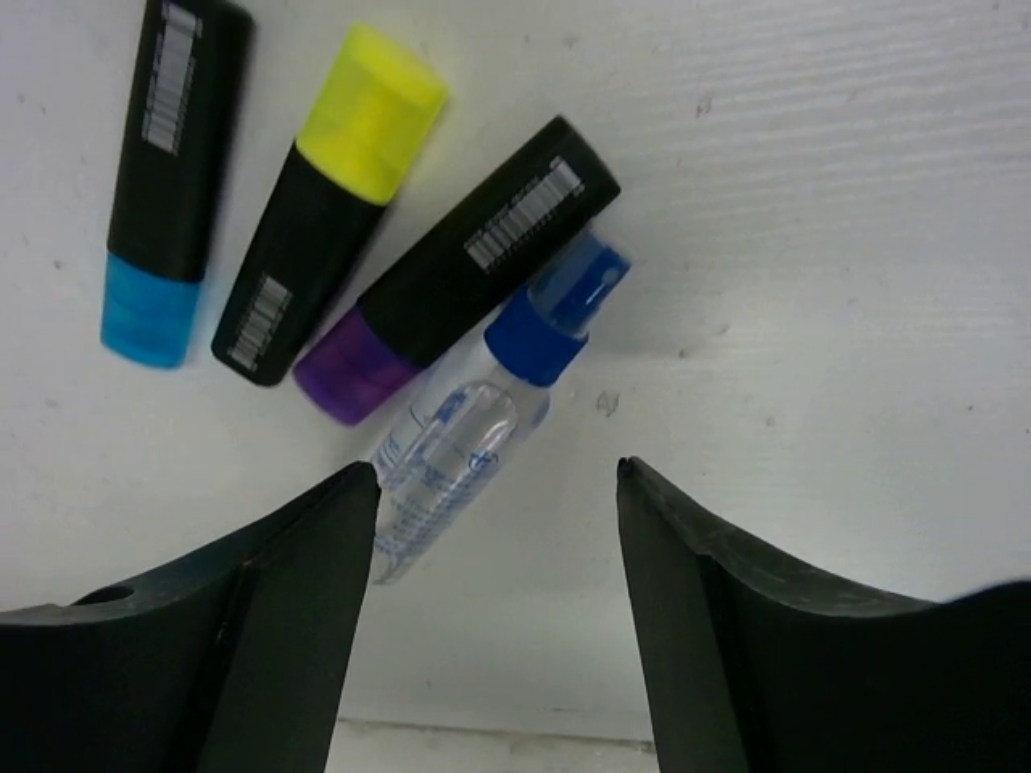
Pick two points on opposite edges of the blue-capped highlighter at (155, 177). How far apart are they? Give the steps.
Physical span ≈ 2.5 cm
Edge pixels: (118, 170), (218, 189)
Span in the image = sqrt((218 - 118)^2 + (189 - 170)^2) = 102 px
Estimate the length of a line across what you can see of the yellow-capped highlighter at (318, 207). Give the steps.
Physical span ≈ 2.6 cm
Edge pixels: (275, 186), (370, 234)
Span in the image = sqrt((370 - 275)^2 + (234 - 186)^2) = 106 px
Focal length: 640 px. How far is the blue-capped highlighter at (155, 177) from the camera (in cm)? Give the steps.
Depth = focal length * physical span / span in the image = 640 * 2.5 / 102 = 15.7 cm
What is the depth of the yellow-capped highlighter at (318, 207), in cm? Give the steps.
Depth = focal length * physical span / span in the image = 640 * 2.6 / 106 = 15.7 cm
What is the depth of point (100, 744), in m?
0.056
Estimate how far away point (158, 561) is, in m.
0.256
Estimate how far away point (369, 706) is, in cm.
27.9
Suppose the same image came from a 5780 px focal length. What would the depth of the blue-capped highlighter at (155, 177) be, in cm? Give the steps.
Depth = focal length * physical span / span in the image = 5780 * 2.5 / 102 = 141.7 cm
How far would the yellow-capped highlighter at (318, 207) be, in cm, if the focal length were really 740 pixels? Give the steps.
Depth = focal length * physical span / span in the image = 740 * 2.6 / 106 = 18.2 cm
